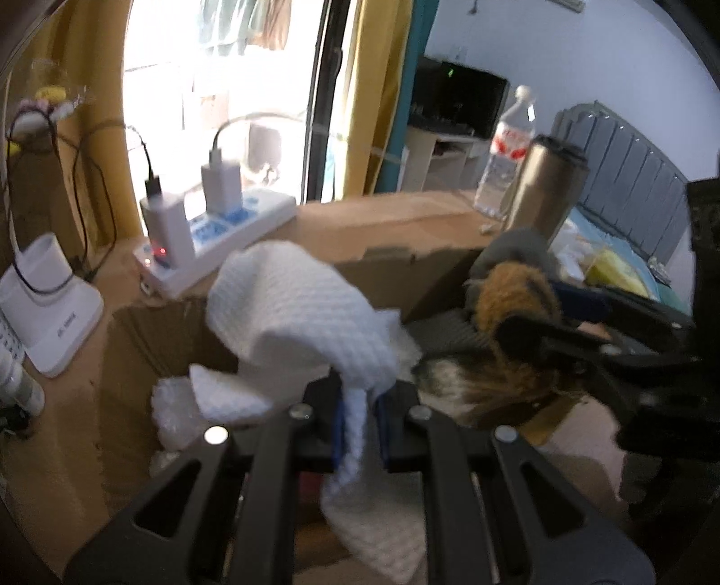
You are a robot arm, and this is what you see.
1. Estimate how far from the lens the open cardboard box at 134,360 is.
11.5 cm
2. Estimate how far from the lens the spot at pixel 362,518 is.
8.1 cm
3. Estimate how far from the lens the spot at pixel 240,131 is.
162.8 cm
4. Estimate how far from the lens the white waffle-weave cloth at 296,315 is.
8.7 cm
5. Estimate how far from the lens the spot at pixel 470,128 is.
139.8 cm
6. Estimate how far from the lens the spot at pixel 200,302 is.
12.7 cm
